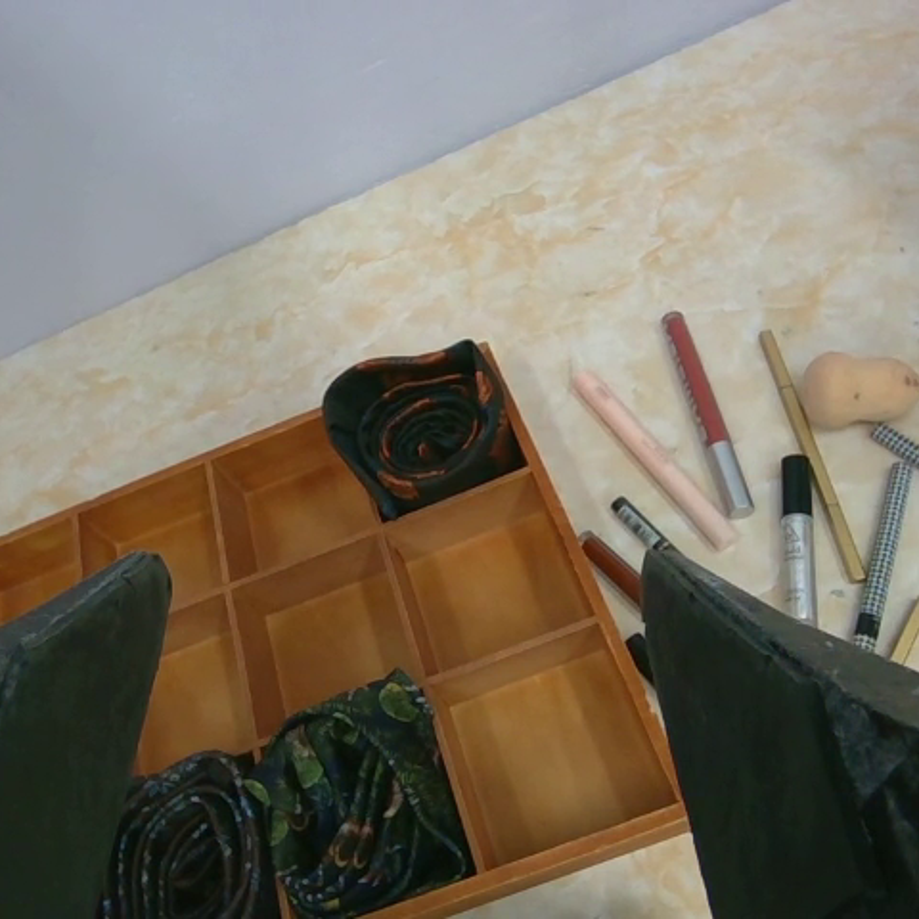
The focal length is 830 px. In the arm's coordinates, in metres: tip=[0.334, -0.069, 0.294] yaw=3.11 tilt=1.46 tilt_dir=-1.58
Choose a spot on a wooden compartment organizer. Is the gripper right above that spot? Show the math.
Wooden compartment organizer: at (328, 594)
Spot straight below the gripper: (565, 827)
Error right in the image: about -0.116 m
Error up in the image: about 0.124 m
Image right, in the arm's axes = (cos(yaw), sin(yaw)) = (cos(3.11), sin(3.11)) = (-1.000, 0.032)
Image up, in the arm's axes = (-sin(yaw), cos(yaw)) = (-0.032, -1.000)
Move = error right * image right + error up * image up = -0.116 * (-1.000, 0.032) + 0.124 * (-0.032, -1.000) = (0.112, -0.128) m
New position = tip + move = (0.334, -0.069) + (0.112, -0.128) = (0.446, -0.197) m
Distance to move = sqrt(0.112^2 + (-0.128)^2) = 0.170 m
Lined up (within 0.02 m)? 0.170 >= 0.02, so no
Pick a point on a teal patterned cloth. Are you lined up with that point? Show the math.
Teal patterned cloth: at (349, 780)
Spot straight below the gripper: (565, 827)
Error right in the image: about -0.080 m
Error up in the image: about 0.012 m
Image right, in the arm's axes = (cos(yaw), sin(yaw)) = (cos(3.11), sin(3.11)) = (-1.000, 0.032)
Image up, in the arm's axes = (-sin(yaw), cos(yaw)) = (-0.032, -1.000)
Move = error right * image right + error up * image up = -0.080 * (-1.000, 0.032) + 0.012 * (-0.032, -1.000) = (0.080, -0.015) m
New position = tip + move = (0.334, -0.069) + (0.080, -0.015) = (0.414, -0.084) m
Distance to move = sqrt(0.080^2 + (-0.015)^2) = 0.081 m
Lined up (within 0.02 m)? 0.081 >= 0.02, so no
